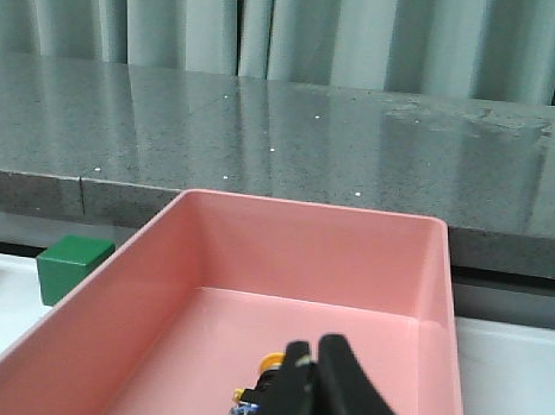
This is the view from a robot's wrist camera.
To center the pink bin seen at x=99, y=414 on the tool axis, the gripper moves 14.9 centimeters to the left and 19.2 centimeters down.
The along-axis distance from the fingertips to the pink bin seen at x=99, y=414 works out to 23.1 centimeters.
